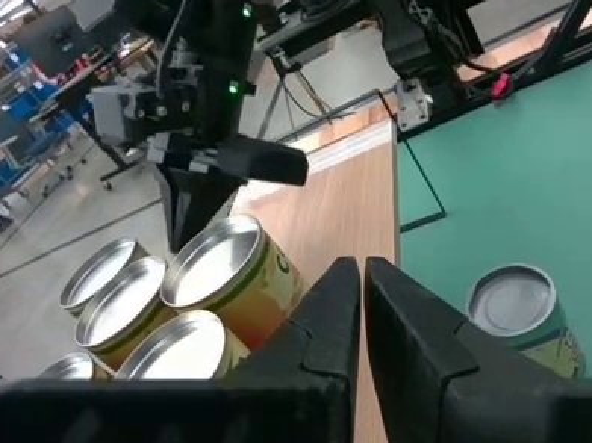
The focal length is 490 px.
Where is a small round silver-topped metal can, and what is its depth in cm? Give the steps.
Position in the image: (121, 253)
Endpoints: (60, 307), (135, 240)
Span in pixels = sqrt((135 - 60)^2 + (307 - 240)^2) = 101 px
Real span: about 6.8 cm
Depth = focal length * real span / span in pixels = 490 * 6.8 / 101 = 33.0 cm
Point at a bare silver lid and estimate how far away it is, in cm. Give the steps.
Position in the image: (218, 250)
Endpoints: (162, 299), (258, 222)
Span in pixels = sqrt((258 - 162)^2 + (299 - 222)^2) = 123 px
Real span: about 6.7 cm
Depth = focal length * real span / span in pixels = 490 * 6.7 / 123 = 26.7 cm
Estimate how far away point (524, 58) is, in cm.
73.0
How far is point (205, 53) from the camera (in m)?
0.36
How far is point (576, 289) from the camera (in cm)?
41.9
